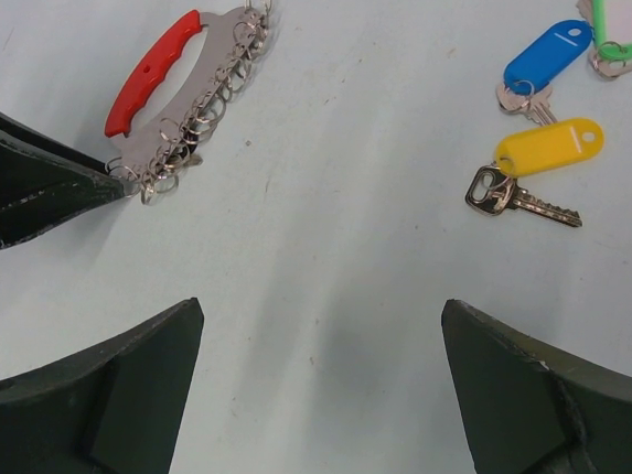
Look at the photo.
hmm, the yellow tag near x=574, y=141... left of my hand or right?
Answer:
right
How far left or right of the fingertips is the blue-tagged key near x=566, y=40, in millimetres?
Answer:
right 124 millimetres
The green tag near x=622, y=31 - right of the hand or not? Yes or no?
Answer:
yes
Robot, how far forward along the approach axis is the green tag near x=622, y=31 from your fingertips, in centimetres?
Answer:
13.7 centimetres
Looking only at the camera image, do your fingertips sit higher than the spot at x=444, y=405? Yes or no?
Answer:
yes
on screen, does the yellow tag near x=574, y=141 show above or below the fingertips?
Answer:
above
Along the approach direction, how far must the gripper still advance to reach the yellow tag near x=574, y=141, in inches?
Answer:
3.5 inches
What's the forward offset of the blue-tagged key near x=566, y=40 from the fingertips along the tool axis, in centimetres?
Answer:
14.3 centimetres
